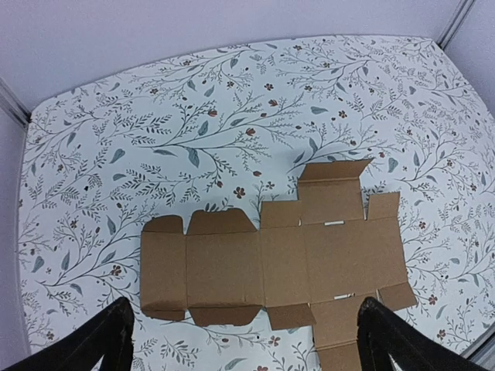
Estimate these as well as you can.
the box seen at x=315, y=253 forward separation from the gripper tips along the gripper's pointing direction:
21 cm.
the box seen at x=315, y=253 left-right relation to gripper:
Right.
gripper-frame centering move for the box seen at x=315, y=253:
9 cm to the right; 15 cm down.
